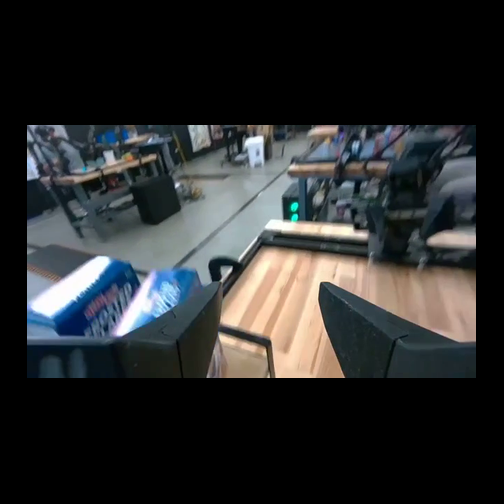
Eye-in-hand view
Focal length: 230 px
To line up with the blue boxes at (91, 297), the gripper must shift left.
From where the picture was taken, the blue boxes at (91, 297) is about 7 inches away.
